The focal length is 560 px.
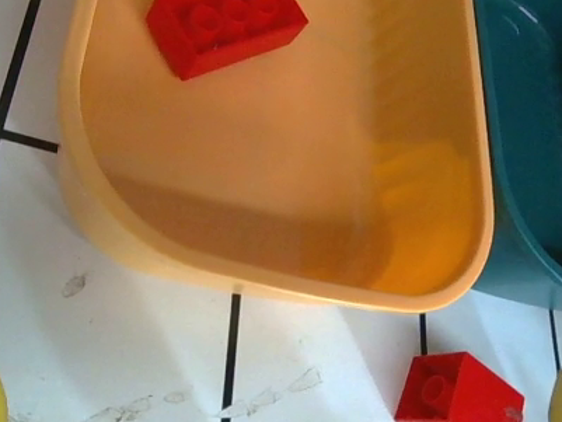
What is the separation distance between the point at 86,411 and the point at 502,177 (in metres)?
0.18

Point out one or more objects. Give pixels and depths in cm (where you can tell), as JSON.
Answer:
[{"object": "red lego", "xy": [460, 405], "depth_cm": 22.6}, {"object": "orange tub", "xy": [244, 285]}]

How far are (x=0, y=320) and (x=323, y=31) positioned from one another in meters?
0.20

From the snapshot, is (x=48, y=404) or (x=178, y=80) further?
(x=178, y=80)

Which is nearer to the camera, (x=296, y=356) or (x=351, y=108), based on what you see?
(x=296, y=356)

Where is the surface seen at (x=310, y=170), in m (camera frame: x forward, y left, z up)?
(0.255, -0.013, 0.019)

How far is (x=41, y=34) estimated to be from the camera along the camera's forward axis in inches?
8.28

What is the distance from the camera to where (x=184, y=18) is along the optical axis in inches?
8.68

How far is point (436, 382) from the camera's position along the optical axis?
23.8cm

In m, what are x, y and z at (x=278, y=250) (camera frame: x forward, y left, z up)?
(0.234, 0.001, -0.016)

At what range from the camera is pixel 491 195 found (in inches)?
8.50

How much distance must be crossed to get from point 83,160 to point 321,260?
5.14 inches

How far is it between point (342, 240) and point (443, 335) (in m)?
0.07

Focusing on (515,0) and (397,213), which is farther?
(515,0)

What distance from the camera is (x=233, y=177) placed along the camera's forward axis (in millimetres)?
233

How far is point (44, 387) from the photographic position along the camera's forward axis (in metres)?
0.18

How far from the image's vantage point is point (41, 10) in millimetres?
213

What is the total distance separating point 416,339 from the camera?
264mm
